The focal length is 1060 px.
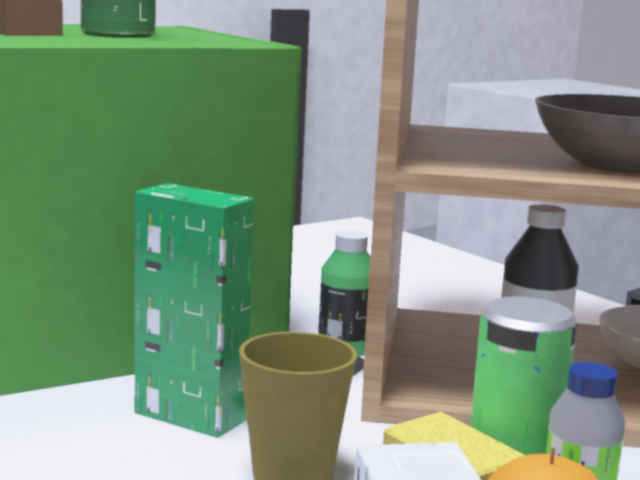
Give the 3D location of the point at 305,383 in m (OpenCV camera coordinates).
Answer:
(-0.009, 0.093, 0.687)

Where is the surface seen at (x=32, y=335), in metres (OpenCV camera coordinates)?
(-0.231, 0.077, 0.855)

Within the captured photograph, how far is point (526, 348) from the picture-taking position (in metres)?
0.714

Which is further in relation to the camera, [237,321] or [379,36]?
[379,36]

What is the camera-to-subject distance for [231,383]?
0.800 meters

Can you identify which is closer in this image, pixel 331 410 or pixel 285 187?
pixel 331 410

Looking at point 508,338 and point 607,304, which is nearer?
point 508,338

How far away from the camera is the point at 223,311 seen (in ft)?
2.538

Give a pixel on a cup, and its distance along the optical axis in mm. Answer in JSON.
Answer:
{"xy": [295, 403], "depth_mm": 692}

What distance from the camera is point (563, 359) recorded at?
72.3cm

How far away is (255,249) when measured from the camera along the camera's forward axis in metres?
0.941

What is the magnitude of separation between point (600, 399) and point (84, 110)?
1.455 ft

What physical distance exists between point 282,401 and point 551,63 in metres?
5.237

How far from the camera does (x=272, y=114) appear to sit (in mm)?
917

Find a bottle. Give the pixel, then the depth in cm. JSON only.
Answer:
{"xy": [589, 421], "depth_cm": 66.9}

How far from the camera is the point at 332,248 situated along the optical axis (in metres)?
1.342

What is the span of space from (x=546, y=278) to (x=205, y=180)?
11.55 inches

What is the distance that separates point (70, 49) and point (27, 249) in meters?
0.159

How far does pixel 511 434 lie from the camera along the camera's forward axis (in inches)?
28.78
